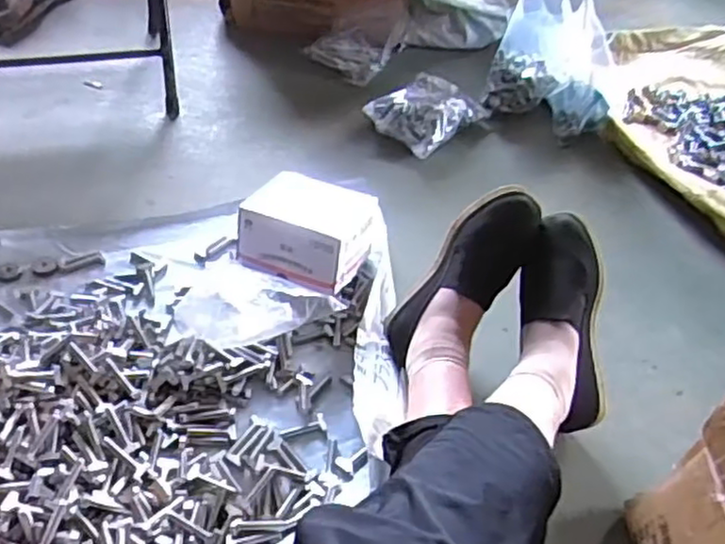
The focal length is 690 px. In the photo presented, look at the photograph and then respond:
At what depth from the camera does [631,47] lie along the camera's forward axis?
148.5 cm

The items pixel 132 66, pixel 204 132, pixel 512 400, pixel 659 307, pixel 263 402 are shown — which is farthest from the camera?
pixel 132 66

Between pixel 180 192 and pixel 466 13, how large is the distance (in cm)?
70.7

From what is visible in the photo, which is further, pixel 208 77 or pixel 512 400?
pixel 208 77

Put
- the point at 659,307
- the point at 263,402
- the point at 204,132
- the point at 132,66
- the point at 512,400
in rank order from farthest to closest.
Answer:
the point at 132,66 → the point at 204,132 → the point at 659,307 → the point at 263,402 → the point at 512,400

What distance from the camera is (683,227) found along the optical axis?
109.0 centimetres

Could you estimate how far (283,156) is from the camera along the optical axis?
45.36 inches

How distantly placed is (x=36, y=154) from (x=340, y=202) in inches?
20.93

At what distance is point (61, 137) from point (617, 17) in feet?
4.041

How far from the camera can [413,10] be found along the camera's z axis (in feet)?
4.600

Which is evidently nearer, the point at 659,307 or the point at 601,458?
the point at 601,458

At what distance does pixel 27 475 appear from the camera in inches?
26.36

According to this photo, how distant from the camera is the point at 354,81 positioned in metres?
1.327

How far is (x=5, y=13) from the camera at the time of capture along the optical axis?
1.323m

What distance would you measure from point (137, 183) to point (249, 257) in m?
0.283

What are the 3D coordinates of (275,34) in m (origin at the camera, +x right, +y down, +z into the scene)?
(-0.176, -0.479, 1.392)

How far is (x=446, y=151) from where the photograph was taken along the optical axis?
3.980ft

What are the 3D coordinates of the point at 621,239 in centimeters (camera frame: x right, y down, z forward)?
(38.9, -4.8, 107.6)

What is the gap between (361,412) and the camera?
0.722m

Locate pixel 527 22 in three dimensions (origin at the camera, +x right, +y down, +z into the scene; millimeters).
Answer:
(278, -423, 1199)

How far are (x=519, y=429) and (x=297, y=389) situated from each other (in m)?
0.287

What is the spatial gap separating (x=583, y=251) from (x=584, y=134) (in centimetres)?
54.0

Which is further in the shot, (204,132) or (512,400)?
(204,132)
